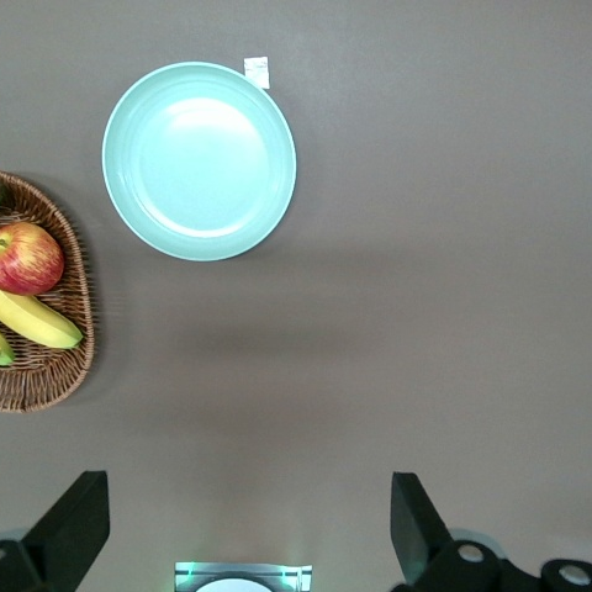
1. how far r the fingers from the small white tag
44 cm
2. At which pixel can you see the mint-green plate, and how far away, in cm?
(x=200, y=160), 51 cm
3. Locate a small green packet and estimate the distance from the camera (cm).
I can't find the small green packet in this picture.
